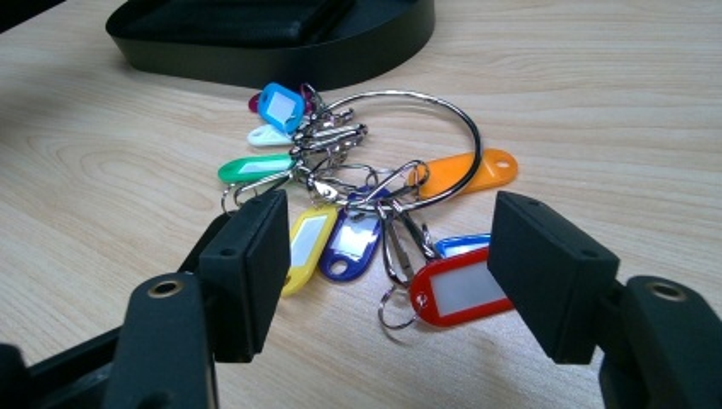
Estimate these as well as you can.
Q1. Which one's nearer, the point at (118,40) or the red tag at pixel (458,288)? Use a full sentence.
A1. Between the point at (118,40) and the red tag at pixel (458,288), the lens is nearest to the red tag at pixel (458,288).

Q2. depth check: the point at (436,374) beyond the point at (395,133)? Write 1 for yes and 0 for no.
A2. 0

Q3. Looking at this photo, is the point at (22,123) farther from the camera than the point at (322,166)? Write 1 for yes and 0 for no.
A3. 1

